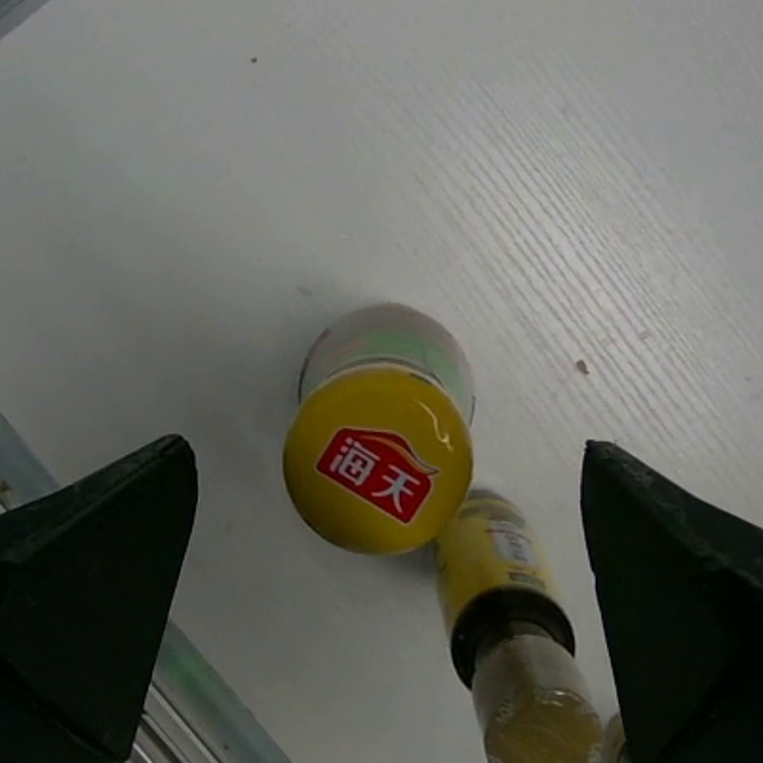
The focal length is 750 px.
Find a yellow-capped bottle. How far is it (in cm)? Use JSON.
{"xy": [508, 625], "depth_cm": 20.6}
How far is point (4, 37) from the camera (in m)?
0.30
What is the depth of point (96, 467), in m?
0.32
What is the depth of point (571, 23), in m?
0.30
